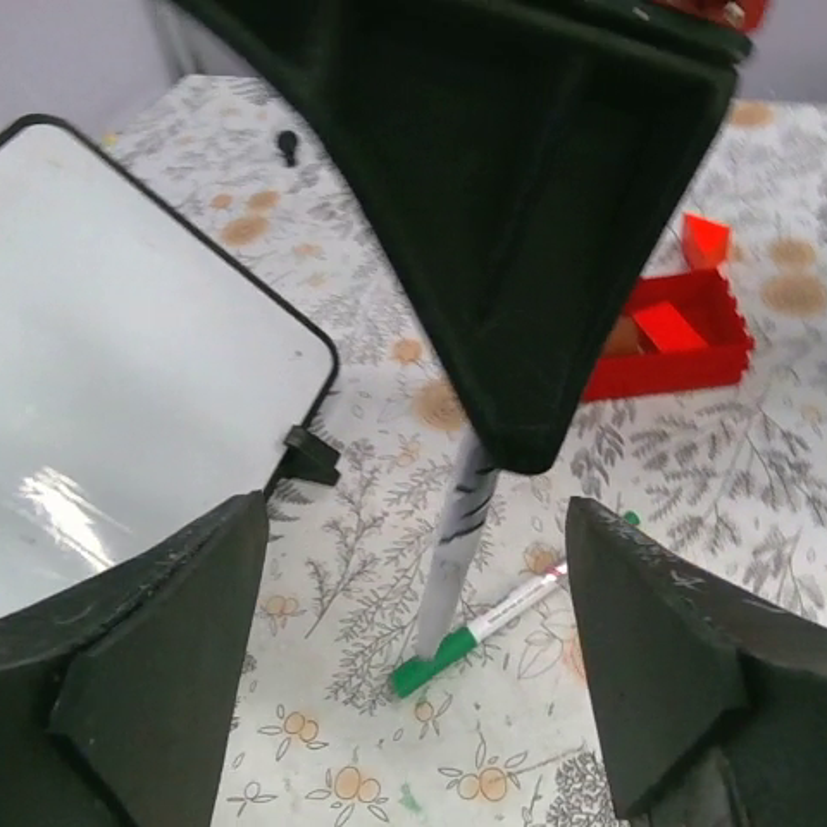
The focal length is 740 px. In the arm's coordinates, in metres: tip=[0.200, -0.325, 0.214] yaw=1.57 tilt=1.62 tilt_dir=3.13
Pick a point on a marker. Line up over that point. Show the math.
Marker: at (410, 676)
Spot straight below the gripper: (427, 566)
Error right in the image: about -0.034 m
Error up in the image: about 0.051 m (measured parallel to the ground, though from here the point appears below the landing spot)
Image right, in the arm's axes = (cos(yaw), sin(yaw)) = (cos(1.57), sin(1.57)) = (0.001, 1.000)
Image up, in the arm's axes = (-sin(yaw), cos(yaw)) = (-1.000, 0.001)
Move = error right * image right + error up * image up = -0.034 * (0.001, 1.000) + 0.051 * (-1.000, 0.001) = (-0.051, -0.034) m
Goal = tip + move = (0.200, -0.325) + (-0.051, -0.034) = (0.149, -0.359) m
Length of the move = sqrt((-0.051)^2 + (-0.034)^2) = 0.061 m
Lined up already (within 0.02 m)? 0.061 >= 0.02, so no
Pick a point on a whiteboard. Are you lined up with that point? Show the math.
Whiteboard: at (40, 379)
Spot straight below the gripper: (427, 566)
Error right in the image: about -0.188 m
Error up in the image: about 0.155 m
Image right, in the arm's axes = (cos(yaw), sin(yaw)) = (cos(1.57), sin(1.57)) = (0.001, 1.000)
Image up, in the arm's axes = (-sin(yaw), cos(yaw)) = (-1.000, 0.001)
Move = error right * image right + error up * image up = -0.188 * (0.001, 1.000) + 0.155 * (-1.000, 0.001) = (-0.155, -0.188) m
Goal = tip + move = (0.200, -0.325) + (-0.155, -0.188) = (0.045, -0.513) m
Length of the move = sqrt((-0.155)^2 + (-0.188)^2) = 0.244 m
Lined up (within 0.02 m)? 0.244 >= 0.02, so no
